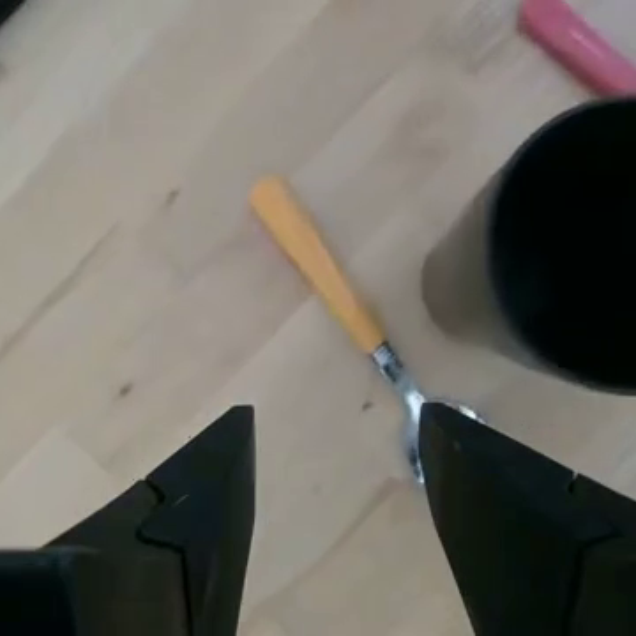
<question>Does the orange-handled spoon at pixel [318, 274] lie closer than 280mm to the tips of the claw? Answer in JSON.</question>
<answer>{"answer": true}</answer>
